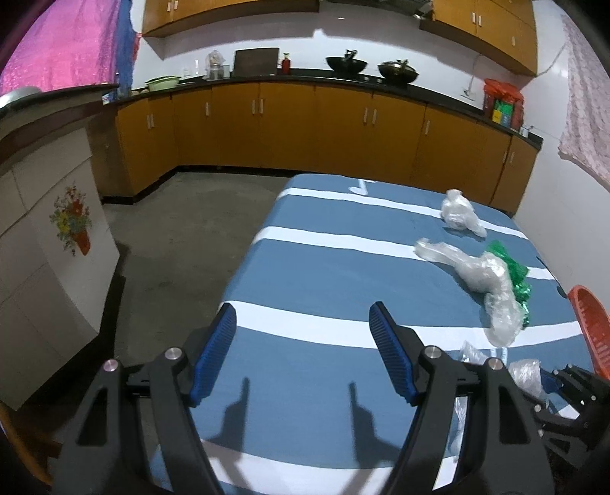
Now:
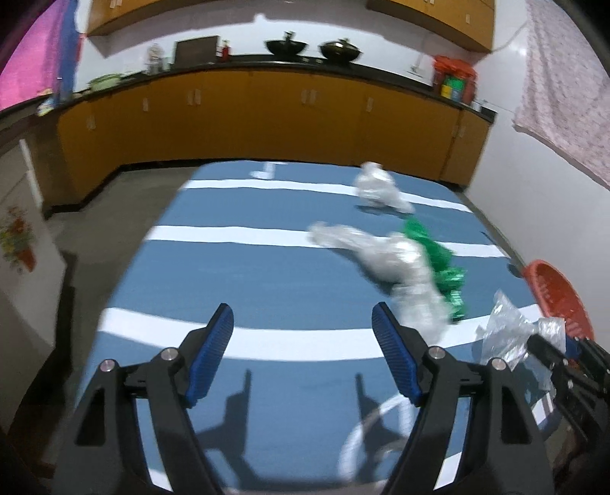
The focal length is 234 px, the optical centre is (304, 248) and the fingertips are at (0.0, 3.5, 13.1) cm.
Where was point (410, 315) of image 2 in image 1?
[499, 316]
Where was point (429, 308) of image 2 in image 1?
[510, 312]
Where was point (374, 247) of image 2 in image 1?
[469, 262]
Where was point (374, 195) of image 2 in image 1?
[459, 219]
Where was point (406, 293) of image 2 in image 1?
[495, 300]
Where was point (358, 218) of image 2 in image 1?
[449, 238]
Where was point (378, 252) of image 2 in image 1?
[474, 266]
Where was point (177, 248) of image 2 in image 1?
[296, 250]
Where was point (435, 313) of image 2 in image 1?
[514, 316]
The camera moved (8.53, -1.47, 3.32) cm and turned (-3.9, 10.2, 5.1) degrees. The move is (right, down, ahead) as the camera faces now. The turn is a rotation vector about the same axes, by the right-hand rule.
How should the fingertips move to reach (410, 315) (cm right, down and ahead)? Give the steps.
Match in image 1: (499, 316)
Lens distortion: too large to triangulate
Depth by eye ≈ 18.0 cm
Right of the camera ≈ 9.1 cm
Down from the camera ≈ 5.7 cm
Offset = (right, down, depth) - fingertips = (9.1, 5.7, 18.0) - (0.0, 3.5, 13.1) = (9.1, 2.2, 4.9) cm
Between the fingers? no
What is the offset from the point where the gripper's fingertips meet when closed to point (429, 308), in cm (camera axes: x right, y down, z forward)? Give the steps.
Match in image 1: (510, 312)
Lens distortion: too large to triangulate
Depth by eye ≈ 18.1 cm
Right of the camera ≈ 11.0 cm
Down from the camera ≈ 5.3 cm
Offset = (right, down, depth) - fingertips = (11.0, 5.3, 18.1) - (0.0, 3.5, 13.1) = (11.0, 1.8, 5.0) cm
Between the fingers? no
